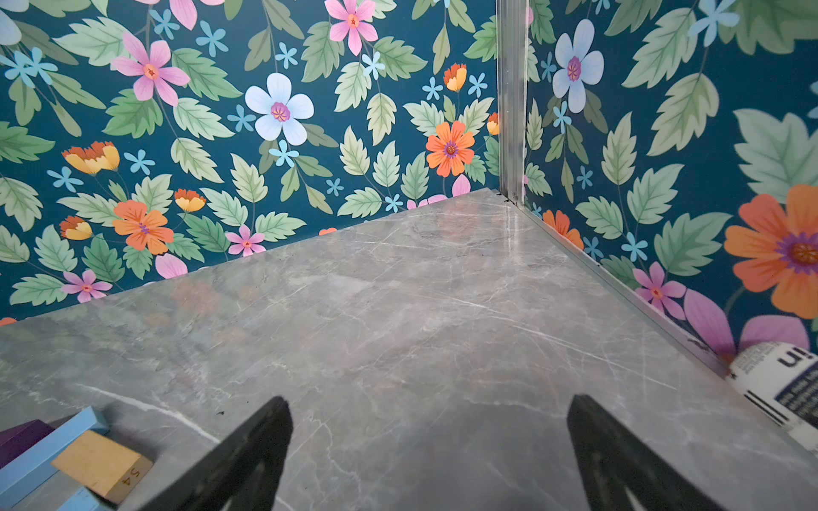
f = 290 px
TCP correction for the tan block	left: 23.5 cm, then down: 14.2 cm
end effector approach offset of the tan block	6.0 cm
